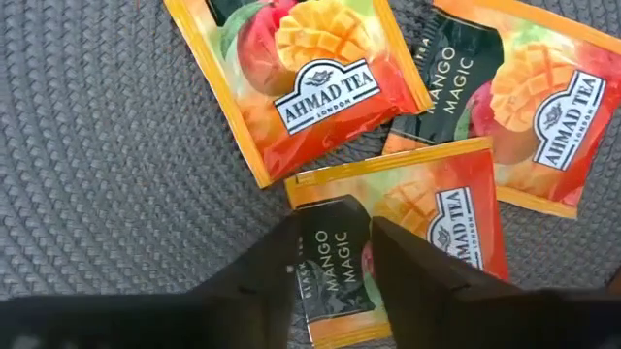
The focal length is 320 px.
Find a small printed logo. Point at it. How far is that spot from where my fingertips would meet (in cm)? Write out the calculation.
Where the fingertips would meet: at (338, 230), depth ≈ 10.9 cm
Small printed logo: at (566, 112), depth ≈ 11.1 cm
Forward = object depth - fingertip depth = 11.1 - 10.9 = 0.2 cm
Right of the fingertips ≈ 8.2 cm
Down from the fingertips ≈ -4.1 cm
Distance = √(forward² + right² + down²) = √(0.2² + 8.2² + (-4.1)²) = 9.2 cm
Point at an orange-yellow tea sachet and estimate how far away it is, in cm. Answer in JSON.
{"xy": [307, 63], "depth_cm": 9.9}
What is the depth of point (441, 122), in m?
0.11
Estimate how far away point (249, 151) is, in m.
0.10
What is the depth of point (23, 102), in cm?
9.5
